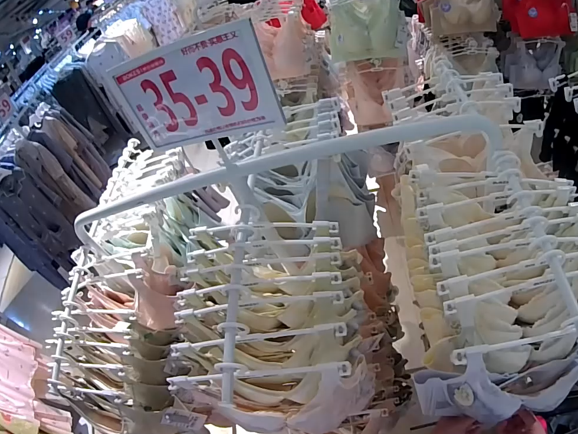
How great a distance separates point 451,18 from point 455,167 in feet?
2.863

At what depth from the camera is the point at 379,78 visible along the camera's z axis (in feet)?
4.827

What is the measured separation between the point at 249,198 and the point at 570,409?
142.3cm

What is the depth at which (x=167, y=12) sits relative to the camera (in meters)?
3.308

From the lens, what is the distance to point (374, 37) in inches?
46.89

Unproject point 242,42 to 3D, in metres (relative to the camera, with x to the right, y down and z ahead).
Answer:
(-0.061, -0.187, 0.364)

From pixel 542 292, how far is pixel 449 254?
0.174m

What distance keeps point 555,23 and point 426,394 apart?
151.1 centimetres

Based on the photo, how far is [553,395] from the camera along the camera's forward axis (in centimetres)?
38.3

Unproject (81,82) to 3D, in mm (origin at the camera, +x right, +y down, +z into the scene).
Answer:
(-1914, -1124, 2657)

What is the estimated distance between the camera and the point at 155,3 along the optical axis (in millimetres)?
3217

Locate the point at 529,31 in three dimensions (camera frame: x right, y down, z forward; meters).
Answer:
(0.932, -0.798, 1.112)

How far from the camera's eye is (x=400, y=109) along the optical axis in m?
0.715

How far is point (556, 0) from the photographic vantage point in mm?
1006

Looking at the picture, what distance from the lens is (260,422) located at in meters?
0.489

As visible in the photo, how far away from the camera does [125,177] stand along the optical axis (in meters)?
0.866

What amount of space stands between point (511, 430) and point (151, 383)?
0.678m
